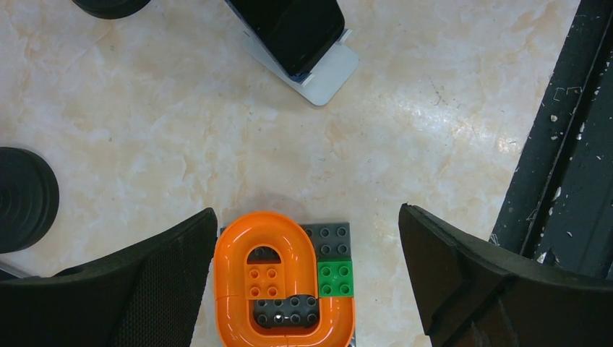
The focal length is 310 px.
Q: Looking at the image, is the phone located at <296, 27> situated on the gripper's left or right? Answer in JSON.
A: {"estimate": "left"}
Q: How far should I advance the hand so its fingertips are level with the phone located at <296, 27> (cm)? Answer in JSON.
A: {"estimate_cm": 17}
